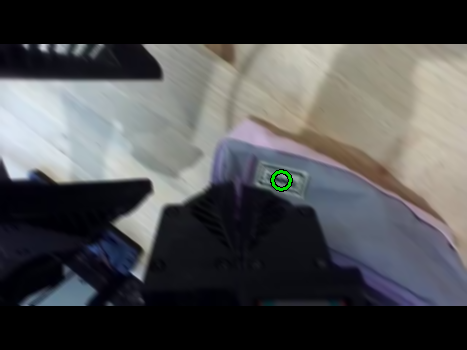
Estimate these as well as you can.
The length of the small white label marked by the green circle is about 3.8 centimetres.
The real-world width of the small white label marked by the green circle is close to 1.9 centimetres.
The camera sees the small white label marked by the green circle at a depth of 20.5 centimetres.
